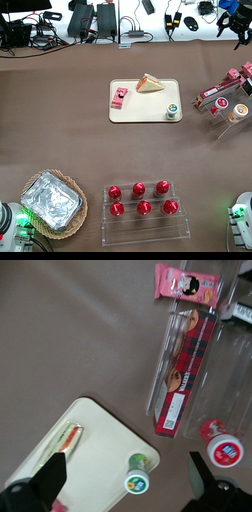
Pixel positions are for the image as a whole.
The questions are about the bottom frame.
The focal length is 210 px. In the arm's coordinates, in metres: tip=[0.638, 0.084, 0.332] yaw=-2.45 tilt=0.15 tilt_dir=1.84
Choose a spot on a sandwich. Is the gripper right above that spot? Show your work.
Sandwich: pixel (62, 442)
Where the gripper would land: (146, 367)
Offset right in the image ≈ -0.207 m
Offset up in the image ≈ -0.174 m
Image right, in the arm's axes = (cos(yaw), sin(yaw)) = (cos(-2.45), sin(-2.45)) = (-0.770, -0.638)
Image up, in the arm's axes = (-sin(yaw), cos(yaw)) = (0.638, -0.770)
Move = offset right * image right + offset up * image up = -0.207 * (-0.770, -0.638) + (-0.174) * (0.638, -0.770) = (0.048, 0.266) m
Goal = tip + move = (0.638, 0.084) + (0.048, 0.266) = (0.686, 0.350) m
Distance to move = sqrt(0.048^2 + 0.266^2) = 0.270 m
Lined up (within 0.02 m)? 0.270 >= 0.02, so no
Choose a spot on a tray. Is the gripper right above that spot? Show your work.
Tray: pixel (101, 447)
Where the gripper would land: (146, 367)
Offset right in the image ≈ -0.121 m
Offset up in the image ≈ -0.205 m
Image right, in the arm's axes = (cos(yaw), sin(yaw)) = (cos(-2.45), sin(-2.45)) = (-0.770, -0.638)
Image up, in the arm's axes = (-sin(yaw), cos(yaw)) = (0.638, -0.770)
Move = offset right * image right + offset up * image up = -0.121 * (-0.770, -0.638) + (-0.205) * (0.638, -0.770) = (-0.038, 0.235) m
Goal = tip + move = (0.638, 0.084) + (-0.038, 0.235) = (0.600, 0.319) m
Distance to move = sqrt((-0.038)^2 + 0.235^2) = 0.238 m
Lined up (within 0.02 m)? 0.238 >= 0.02, so no
